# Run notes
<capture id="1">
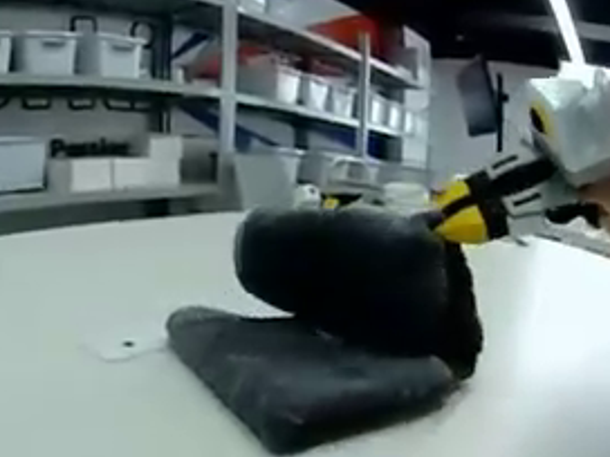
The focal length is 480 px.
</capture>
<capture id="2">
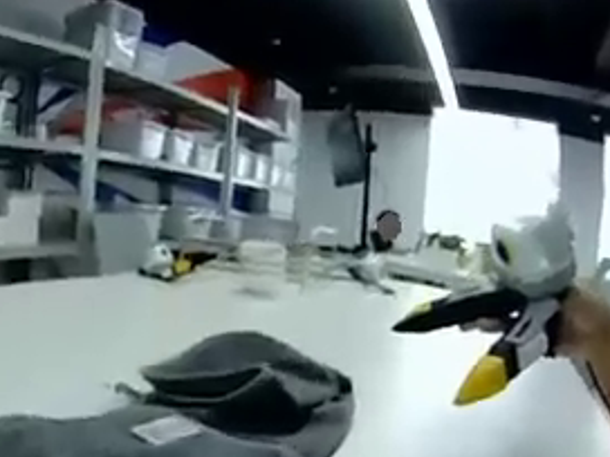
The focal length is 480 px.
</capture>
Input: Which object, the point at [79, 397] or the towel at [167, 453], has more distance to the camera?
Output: the point at [79, 397]
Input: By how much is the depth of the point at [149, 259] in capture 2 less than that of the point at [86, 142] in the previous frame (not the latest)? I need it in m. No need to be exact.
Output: 1.3m
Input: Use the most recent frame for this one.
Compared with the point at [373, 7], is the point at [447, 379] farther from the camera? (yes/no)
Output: no
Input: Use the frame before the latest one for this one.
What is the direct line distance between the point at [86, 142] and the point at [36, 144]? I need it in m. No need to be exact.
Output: 0.6m
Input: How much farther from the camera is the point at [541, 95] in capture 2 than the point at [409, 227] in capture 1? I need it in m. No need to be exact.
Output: 4.9m
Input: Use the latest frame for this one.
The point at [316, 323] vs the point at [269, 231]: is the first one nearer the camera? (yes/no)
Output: yes
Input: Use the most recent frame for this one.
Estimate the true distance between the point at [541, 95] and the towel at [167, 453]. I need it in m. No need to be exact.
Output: 6.1m
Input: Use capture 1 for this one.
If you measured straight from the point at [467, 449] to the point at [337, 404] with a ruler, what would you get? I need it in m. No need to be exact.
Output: 0.1m
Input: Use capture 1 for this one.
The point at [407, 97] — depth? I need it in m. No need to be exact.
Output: 5.0m
